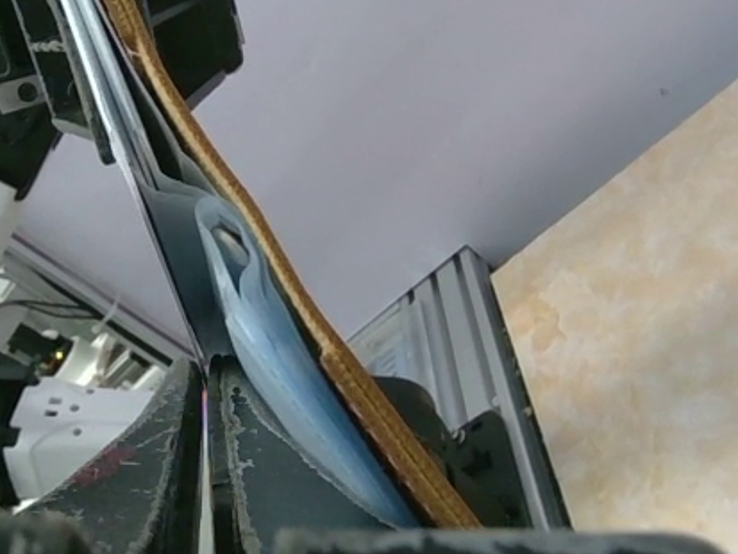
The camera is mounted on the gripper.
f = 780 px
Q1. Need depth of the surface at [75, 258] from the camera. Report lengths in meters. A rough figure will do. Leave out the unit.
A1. 0.74

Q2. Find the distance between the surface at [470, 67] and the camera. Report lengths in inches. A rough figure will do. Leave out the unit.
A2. 26

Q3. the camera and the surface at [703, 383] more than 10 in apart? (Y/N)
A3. Y

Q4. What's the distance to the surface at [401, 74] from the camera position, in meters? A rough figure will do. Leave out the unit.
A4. 0.67

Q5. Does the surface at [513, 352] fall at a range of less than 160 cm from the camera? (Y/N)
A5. Y

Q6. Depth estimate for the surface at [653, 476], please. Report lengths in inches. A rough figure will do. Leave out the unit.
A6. 19

